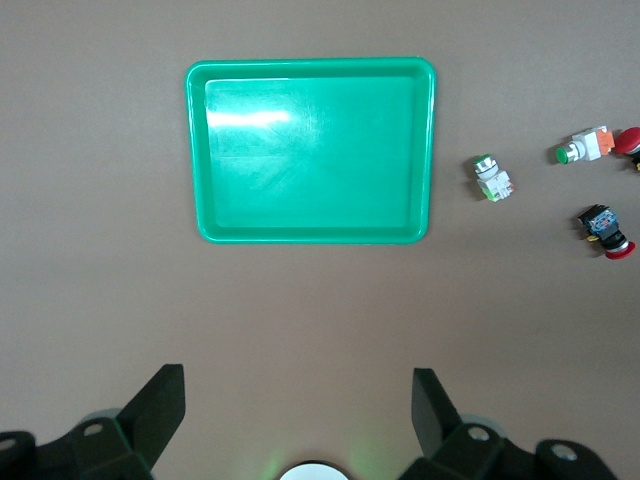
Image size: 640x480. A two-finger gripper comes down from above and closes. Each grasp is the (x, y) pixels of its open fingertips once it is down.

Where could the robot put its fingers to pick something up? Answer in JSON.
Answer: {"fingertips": [[573, 126], [583, 166]]}

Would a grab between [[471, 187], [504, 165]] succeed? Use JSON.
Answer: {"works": true}

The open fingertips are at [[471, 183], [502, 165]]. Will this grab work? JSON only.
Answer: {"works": true}

